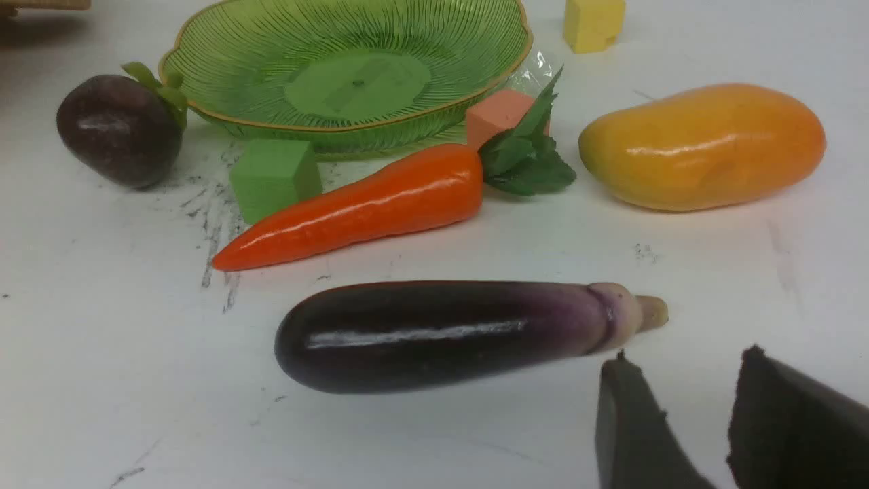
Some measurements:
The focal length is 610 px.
The estimated length of the eggplant is 6.6in.
The real-world width of the eggplant is close to 1.6in.
From the viewpoint of this photo, the eggplant is 9.3in away.
